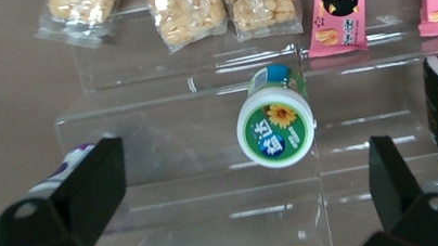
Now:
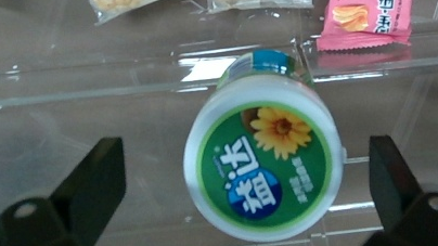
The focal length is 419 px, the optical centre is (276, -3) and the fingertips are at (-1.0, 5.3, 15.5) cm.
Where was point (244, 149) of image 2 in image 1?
[264, 125]
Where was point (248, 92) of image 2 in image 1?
[264, 98]
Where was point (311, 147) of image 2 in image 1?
[297, 121]
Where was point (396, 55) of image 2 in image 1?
[359, 57]
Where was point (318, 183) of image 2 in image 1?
[302, 138]
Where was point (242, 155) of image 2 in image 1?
[264, 127]
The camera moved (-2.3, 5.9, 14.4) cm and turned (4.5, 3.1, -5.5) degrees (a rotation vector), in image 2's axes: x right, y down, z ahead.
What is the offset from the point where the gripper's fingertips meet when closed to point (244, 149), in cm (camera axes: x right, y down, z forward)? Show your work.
Same point in image 1: (264, 125)
Lens distortion: small
Corrected for the turn = (264, 125) rotated by (-4.5, -3.1, 5.5) degrees = (226, 160)
Shift in x = 226 - 244 = -18 px
Pixels from centre = 226 - 276 = -50 px
Depth = (focal length * move right - pixels from centre * move ahead) / shift = (419 * (-2.3) - (-50) * 14.4) / (-18) = (-963.7 - (-720)) / (-18) = -243.7 / (-18) = 13.5 cm
Right of the camera = (x - centre x) * depth / focal length = (244 - 276) * 13.5 / 419 = -1.0 cm
Down from the camera = (y - centre y) * depth / focal length = (149 - (-3)) * 13.5 / 419 = 4.9 cm
From the fingertips = (right, down, depth) - fingertips = (-1.0, 4.9, 13.5) - (-1.0, 5.3, 15.5) = (0.0, -0.4, -2.0) cm
Would closing now pinch that exact spot? yes
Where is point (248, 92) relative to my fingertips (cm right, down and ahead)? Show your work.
Same point in image 1: (264, 98)
Lens distortion: small
Corrected for the turn = (264, 98) rotated by (-4.5, -3.1, 5.5) degrees = (229, 131)
Shift in y = 131 - 92 = 39 px
Pixels from centre = 131 - (-3) = 134 px
Depth = (focal length * move down - pixels from centre * move ahead) / shift = (419 * 5.9 - 134 * 14.4) / 39 = (2472.1 - 1929.6) / 39 = 542.5 / 39 = 13.9 cm
Right of the camera = (x - centre x) * depth / focal length = (248 - 276) * 13.9 / 419 = -0.9 cm
Down from the camera = (y - centre y) * depth / focal length = (92 - (-3)) * 13.9 / 419 = 3.2 cm
From the fingertips = (right, down, depth) - fingertips = (-0.9, 3.2, 13.9) - (-1.0, 5.3, 15.5) = (0.1, -2.1, -1.6) cm
Would closing now pinch that exact spot? no
